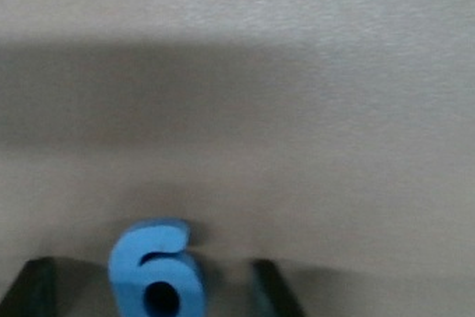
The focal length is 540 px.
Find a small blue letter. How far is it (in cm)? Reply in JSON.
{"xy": [155, 278], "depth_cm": 14.1}
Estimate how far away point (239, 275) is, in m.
0.150
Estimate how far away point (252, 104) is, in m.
0.148
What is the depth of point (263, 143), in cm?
14.8
